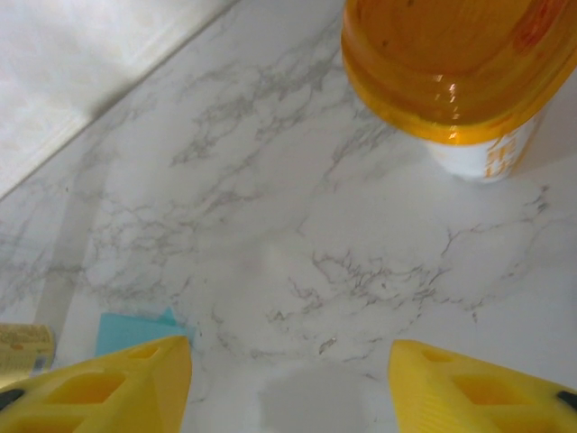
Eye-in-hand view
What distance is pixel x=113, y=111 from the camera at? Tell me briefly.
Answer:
The z-distance from the camera to pixel x=113, y=111 is 50.5 centimeters.
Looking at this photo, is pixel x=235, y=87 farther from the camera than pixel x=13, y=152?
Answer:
no
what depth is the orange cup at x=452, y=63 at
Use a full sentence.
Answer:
The orange cup at x=452, y=63 appears at a camera distance of 13.3 centimeters.
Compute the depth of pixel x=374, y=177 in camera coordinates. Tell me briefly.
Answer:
The picture puts pixel x=374, y=177 at a depth of 25.1 centimeters.
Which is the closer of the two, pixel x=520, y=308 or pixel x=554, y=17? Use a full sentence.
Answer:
Between pixel x=520, y=308 and pixel x=554, y=17, the one that comes first in depth is pixel x=554, y=17.
